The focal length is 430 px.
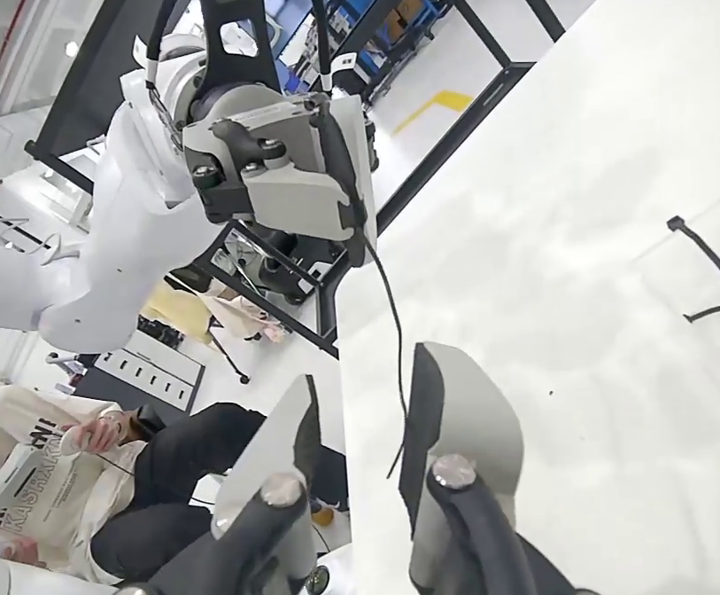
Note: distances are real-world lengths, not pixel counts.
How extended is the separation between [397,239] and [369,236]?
0.319m

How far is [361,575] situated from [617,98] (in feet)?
1.252

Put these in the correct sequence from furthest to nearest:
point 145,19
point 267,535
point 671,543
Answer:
point 145,19 > point 671,543 > point 267,535

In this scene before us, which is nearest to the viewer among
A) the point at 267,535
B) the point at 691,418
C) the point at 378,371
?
the point at 267,535

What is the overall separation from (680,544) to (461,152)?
42.9cm

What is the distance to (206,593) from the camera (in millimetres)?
57

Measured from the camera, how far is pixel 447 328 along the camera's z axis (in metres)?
0.328

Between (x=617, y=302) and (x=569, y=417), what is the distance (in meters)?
0.068

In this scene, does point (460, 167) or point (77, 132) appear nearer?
point (460, 167)

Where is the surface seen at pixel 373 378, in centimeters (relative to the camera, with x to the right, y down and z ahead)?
(1.0, 7.3, 36.6)

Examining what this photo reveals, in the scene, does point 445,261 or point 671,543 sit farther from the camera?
point 445,261

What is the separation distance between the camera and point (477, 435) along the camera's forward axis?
0.260 feet

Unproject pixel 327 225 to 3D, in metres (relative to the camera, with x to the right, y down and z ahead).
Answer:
(-0.013, -0.026, 0.172)

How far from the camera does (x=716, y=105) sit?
0.246 m

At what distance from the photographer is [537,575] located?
0.066 m

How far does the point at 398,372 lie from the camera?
1.117 feet

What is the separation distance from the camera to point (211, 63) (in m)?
0.254

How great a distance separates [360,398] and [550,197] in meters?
0.218

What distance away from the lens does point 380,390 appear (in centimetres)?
34.9

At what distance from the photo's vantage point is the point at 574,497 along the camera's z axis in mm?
180

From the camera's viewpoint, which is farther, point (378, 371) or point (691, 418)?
point (378, 371)

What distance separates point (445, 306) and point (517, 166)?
144mm

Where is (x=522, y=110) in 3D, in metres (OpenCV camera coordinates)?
(0.158, -0.180, 0.435)
